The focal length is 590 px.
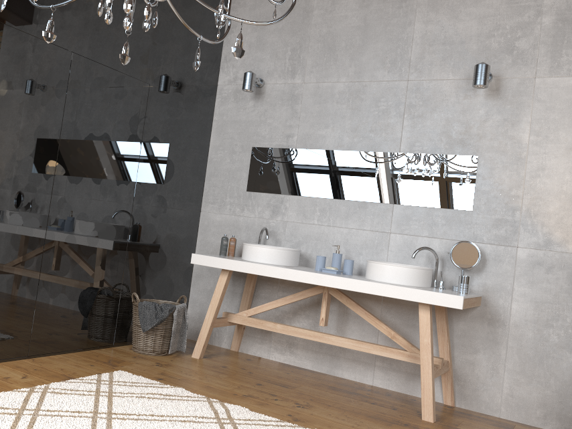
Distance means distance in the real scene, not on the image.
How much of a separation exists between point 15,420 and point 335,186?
9.01ft

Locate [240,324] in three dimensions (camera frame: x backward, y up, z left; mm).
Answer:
(-4784, -882, 369)

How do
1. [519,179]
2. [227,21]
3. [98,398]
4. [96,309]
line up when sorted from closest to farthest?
[98,398] → [519,179] → [96,309] → [227,21]

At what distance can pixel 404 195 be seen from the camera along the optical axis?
4300mm

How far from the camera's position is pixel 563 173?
382 cm

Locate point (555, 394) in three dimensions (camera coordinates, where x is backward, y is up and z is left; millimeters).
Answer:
(-3731, -1112, -1664)

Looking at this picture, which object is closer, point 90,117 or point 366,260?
point 90,117

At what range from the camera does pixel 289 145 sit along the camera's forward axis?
4807 millimetres

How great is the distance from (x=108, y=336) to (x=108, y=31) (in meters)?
2.20

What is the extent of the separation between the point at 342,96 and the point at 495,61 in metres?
1.14

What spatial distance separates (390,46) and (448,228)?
56.8 inches

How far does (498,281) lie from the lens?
3952mm

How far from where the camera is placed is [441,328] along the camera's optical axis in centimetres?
403

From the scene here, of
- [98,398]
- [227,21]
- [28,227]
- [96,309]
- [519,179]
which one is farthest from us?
[227,21]

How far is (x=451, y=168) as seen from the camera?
416 cm

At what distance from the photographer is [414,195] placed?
14.0 feet

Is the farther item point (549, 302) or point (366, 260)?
point (366, 260)

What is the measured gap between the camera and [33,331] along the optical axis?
378 centimetres

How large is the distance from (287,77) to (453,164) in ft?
5.16

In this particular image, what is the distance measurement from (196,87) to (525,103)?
257 cm

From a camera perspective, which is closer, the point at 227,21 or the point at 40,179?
the point at 40,179

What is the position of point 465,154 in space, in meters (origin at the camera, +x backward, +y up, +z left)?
(-4.13, 0.41, -1.24)

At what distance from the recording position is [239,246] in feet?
16.2
